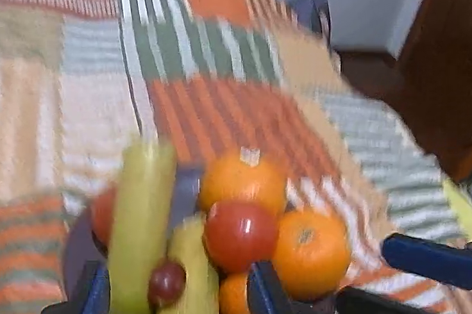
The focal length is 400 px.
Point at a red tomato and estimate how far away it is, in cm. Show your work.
Position in the image: (240, 235)
Edges: (235, 273), (245, 200)
Apparent size = sqrt((245 - 235)^2 + (273 - 200)^2) = 74 px
True size ≈ 4.5 cm
Distance from the camera = focal length * true size / apparent size = 400 * 4.5 / 74 = 24.3 cm
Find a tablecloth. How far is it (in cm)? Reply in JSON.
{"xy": [0, 155], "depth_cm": 31.7}
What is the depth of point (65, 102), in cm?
38.0
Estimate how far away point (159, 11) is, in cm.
53.5
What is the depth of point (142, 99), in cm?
41.1
